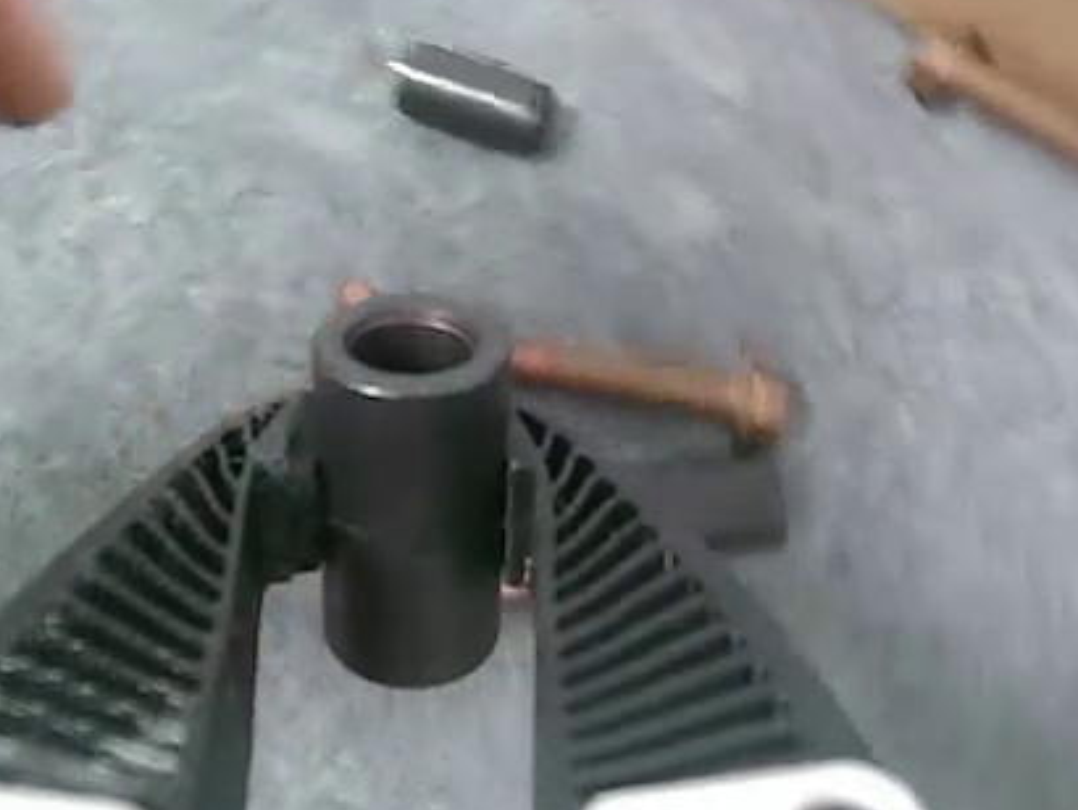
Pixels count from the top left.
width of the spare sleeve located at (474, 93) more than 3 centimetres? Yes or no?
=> no
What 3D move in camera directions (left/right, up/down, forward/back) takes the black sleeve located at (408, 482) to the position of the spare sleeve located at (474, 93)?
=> 0.6 centimetres right; 5.6 centimetres up; 15.4 centimetres forward
